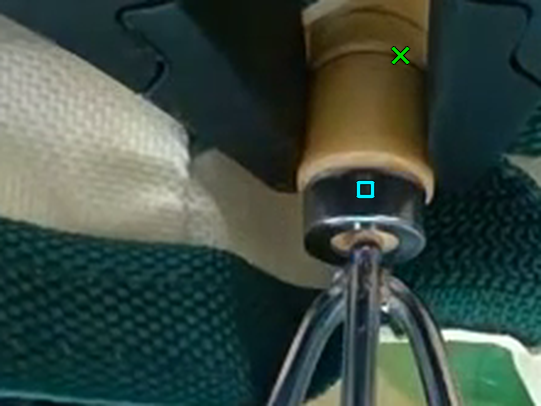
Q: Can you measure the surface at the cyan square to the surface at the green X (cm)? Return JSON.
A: {"value_cm": 1.8}
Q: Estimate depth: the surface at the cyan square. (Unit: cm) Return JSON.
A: {"value_cm": 9.4}
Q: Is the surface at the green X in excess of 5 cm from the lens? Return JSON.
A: {"value": true}
